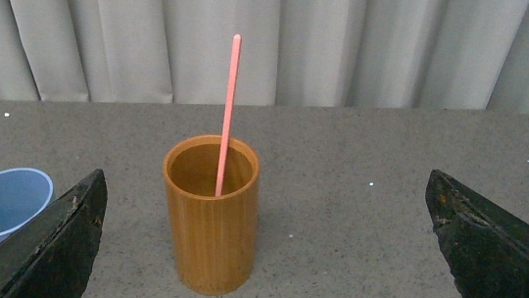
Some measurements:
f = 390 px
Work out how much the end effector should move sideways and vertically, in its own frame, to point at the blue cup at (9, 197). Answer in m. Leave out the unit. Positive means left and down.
0.212, 0.197
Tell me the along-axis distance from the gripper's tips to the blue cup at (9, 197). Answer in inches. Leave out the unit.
7.4
